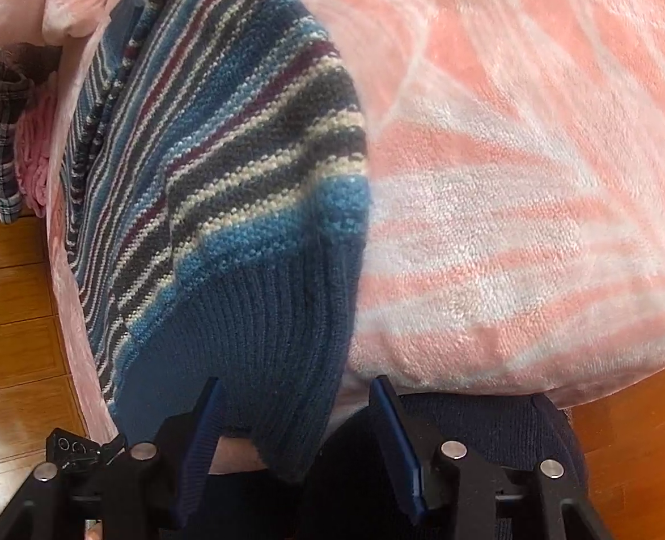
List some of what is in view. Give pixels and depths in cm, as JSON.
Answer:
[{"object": "pink patterned blanket", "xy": [523, 135], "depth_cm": 8.7}]

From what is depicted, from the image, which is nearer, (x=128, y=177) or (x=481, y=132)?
(x=481, y=132)

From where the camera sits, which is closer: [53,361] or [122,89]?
[122,89]

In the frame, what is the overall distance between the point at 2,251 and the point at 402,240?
8.183 ft

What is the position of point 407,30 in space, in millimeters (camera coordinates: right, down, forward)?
(30, -89, 106)

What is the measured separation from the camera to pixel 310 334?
0.422 feet

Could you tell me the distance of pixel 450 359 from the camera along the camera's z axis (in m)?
0.10

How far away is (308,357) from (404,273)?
4.9cm

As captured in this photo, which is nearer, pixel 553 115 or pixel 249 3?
pixel 553 115

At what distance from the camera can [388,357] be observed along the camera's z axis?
0.366 ft

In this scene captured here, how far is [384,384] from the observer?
0.10 meters

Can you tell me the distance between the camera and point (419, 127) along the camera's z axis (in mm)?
108

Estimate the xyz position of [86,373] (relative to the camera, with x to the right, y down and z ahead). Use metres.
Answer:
(-0.488, 0.202, 0.547)

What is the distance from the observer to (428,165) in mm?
106

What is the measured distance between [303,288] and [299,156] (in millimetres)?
53

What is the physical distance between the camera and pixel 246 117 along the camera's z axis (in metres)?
0.15

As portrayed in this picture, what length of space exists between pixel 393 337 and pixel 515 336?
0.04 m

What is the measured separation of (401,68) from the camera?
11.0 centimetres
